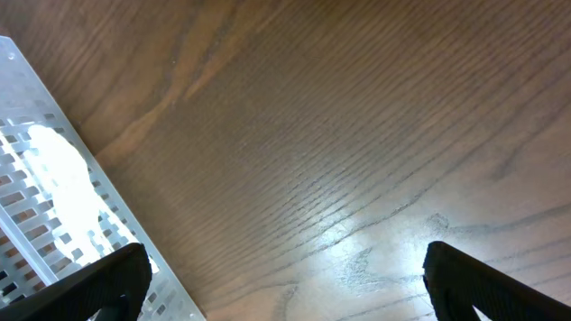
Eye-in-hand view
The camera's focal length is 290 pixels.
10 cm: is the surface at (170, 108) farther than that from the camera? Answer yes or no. yes
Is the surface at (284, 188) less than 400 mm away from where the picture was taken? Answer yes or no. yes
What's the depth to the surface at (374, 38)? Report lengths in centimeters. It's about 18.8 cm away.
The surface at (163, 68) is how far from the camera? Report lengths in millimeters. Maybe 224 mm.
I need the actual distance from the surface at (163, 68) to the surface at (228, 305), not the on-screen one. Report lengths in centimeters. ~22.2 cm
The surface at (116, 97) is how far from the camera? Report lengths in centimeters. It's about 24.0 cm away.
